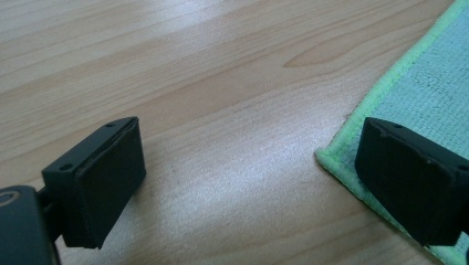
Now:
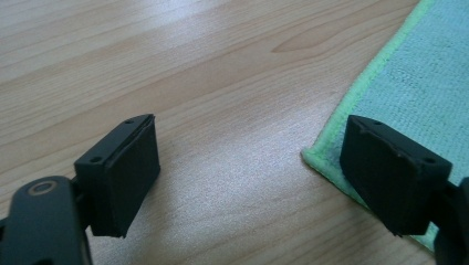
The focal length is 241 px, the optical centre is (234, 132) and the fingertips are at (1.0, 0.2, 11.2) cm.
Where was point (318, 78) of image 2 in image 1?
[332, 98]
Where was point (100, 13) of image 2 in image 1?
[101, 19]
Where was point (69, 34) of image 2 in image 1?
[67, 42]
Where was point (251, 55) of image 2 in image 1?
[261, 70]
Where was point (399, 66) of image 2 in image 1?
[426, 70]
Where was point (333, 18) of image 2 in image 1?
[351, 28]
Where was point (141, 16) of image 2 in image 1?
[144, 22]
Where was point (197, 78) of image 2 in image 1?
[202, 95]
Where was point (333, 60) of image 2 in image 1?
[349, 77]
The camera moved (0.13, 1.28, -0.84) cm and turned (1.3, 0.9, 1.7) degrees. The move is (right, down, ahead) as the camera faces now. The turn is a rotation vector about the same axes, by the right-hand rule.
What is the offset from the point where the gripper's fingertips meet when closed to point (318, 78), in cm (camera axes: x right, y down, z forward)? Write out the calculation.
In image 1: (332, 98)
Lens distortion: small
With the camera's turn undone = (332, 98) rotated by (-1.3, -0.9, -1.7) degrees = (326, 101)
Shift in y = 101 - 78 = 23 px
Pixels from centre = 101 - 132 = -31 px
Depth = (focal length × move down - pixels from centre × move ahead) / shift = (241 × 1.28 - (-31) × (-0.84)) / 23 = (308.48 - 26.04) / 23 = 282.44 / 23 = 12.3 cm
Right of the camera = (x - centre x) × depth / focal length = (318 - 234) × 12.3 / 241 = 4.3 cm
Down from the camera = (y - centre y) × depth / focal length = (78 - 132) × 12.3 / 241 = -2.8 cm
From the fingertips = (right, down, depth) - fingertips = (4.3, -2.8, 12.3) - (1.0, 0.2, 11.2) = (3.3, -3.0, 1.1) cm
Would closing now pinch that exact spot? no
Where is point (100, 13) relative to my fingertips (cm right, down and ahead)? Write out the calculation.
In image 1: (101, 19)
Lens distortion: small
With the camera's turn undone = (101, 19) rotated by (-1.3, -0.9, -1.7) degrees = (94, 29)
Shift in y = 29 - 13 = 16 px
Pixels from centre = 29 - 132 = -103 px
Depth = (focal length × move down - pixels from centre × move ahead) / shift = (241 × 1.28 - (-103) × (-0.84)) / 16 = (308.48 - 86.52) / 16 = 221.96 / 16 = 13.9 cm
Right of the camera ≈ -7.9 cm
Down from the camera ≈ -7.0 cm
From the fingertips = (right, down, depth) - fingertips = (-7.9, -7.0, 13.9) - (1.0, 0.2, 11.2) = (-8.9, -7.2, 2.7) cm
Would closing now pinch that exact spot? no
